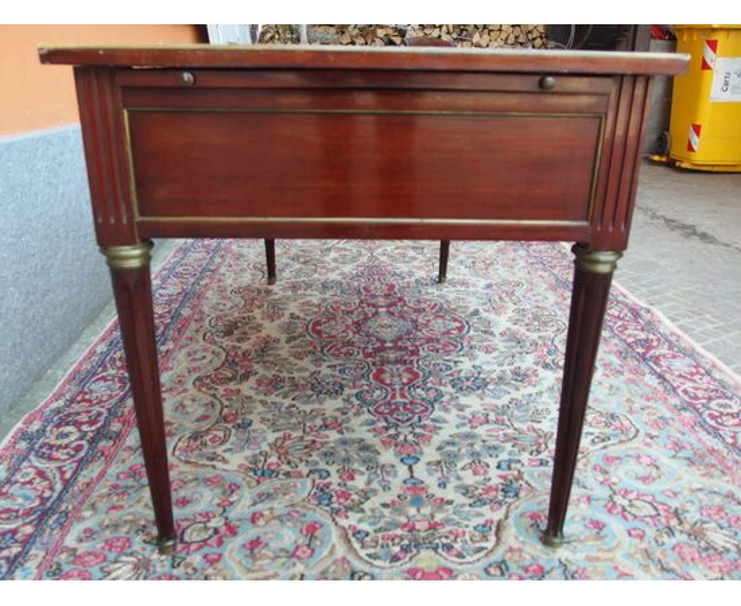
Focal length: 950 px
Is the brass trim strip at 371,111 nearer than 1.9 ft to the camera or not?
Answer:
no
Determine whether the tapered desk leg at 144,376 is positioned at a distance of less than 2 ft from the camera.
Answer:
no
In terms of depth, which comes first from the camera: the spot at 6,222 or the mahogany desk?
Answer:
Going with the mahogany desk.
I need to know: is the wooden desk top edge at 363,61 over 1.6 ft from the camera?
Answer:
yes
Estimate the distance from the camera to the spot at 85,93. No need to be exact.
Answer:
The spot at 85,93 sits about 4 ft away.
